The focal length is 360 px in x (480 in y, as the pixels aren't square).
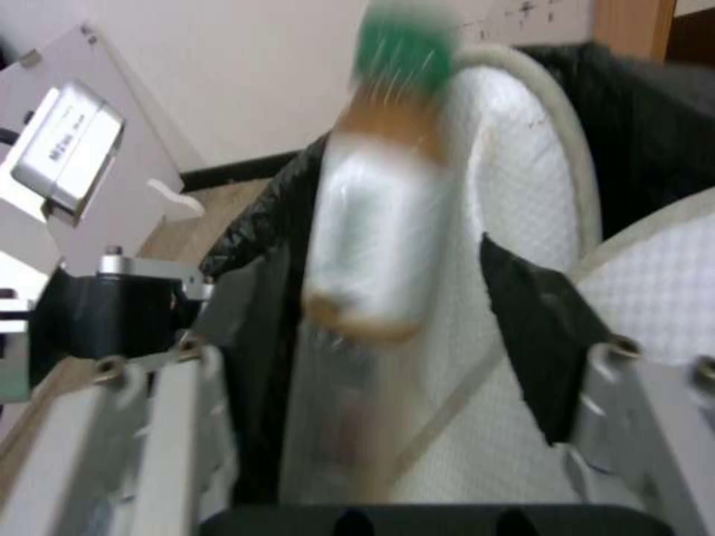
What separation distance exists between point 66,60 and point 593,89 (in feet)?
3.634

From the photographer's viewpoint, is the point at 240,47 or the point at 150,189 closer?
the point at 240,47

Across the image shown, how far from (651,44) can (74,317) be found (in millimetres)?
506

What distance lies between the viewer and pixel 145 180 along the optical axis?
1.015m

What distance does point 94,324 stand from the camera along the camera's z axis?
0.471 ft

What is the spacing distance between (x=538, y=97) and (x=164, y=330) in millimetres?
175

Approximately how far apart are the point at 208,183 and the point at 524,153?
3.613ft

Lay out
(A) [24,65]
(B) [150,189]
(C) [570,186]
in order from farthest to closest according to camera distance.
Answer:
(B) [150,189] → (A) [24,65] → (C) [570,186]

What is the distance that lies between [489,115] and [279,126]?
33.59 inches

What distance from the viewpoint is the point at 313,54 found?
0.808m

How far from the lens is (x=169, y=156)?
109.3 centimetres

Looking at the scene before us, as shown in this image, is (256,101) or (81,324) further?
(256,101)

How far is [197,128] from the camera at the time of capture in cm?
101.0

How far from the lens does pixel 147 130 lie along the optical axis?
1031 mm

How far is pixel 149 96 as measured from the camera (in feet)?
3.256

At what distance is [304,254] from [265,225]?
2.5 centimetres

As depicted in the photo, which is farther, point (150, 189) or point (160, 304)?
point (150, 189)

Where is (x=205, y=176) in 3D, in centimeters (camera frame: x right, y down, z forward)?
(-46.1, -20.4, 109.5)

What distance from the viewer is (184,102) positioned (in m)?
0.973

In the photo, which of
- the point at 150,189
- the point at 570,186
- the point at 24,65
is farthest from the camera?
the point at 150,189

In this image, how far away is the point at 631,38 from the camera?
1.412ft

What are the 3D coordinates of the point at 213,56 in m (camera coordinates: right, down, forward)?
(-0.349, -0.380, 0.873)

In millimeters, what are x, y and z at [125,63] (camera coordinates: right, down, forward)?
(-612, -401, 954)
